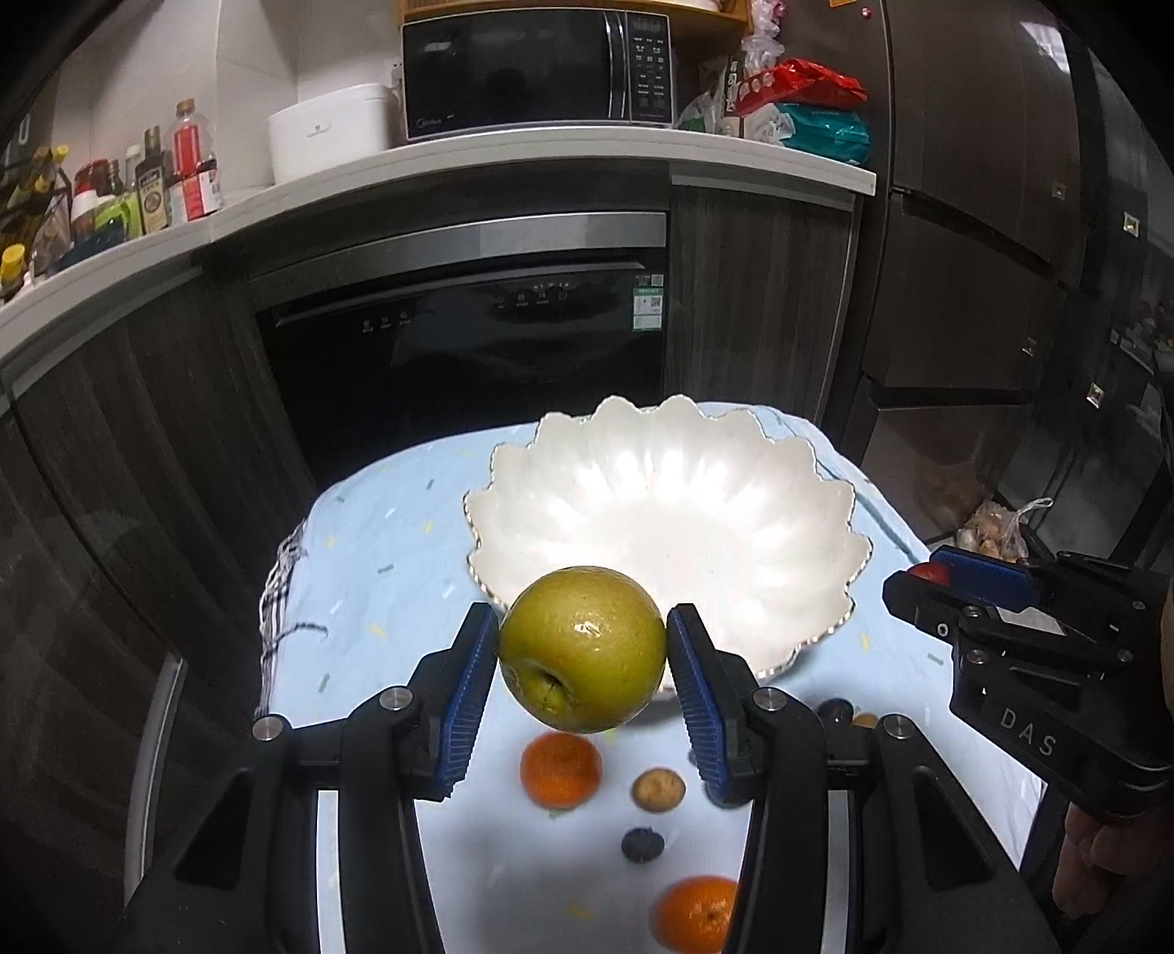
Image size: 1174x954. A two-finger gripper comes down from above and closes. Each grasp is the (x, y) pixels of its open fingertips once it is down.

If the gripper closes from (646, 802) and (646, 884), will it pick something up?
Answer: No

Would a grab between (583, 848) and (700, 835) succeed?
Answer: Yes

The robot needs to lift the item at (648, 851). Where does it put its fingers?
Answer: [[577, 845], [707, 838]]

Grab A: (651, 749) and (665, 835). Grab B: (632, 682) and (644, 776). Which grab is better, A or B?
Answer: A

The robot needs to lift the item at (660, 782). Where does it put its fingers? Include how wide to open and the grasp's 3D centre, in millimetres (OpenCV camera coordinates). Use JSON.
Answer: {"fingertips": [[619, 773], [699, 809]], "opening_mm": 50, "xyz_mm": [43, 161, 208]}

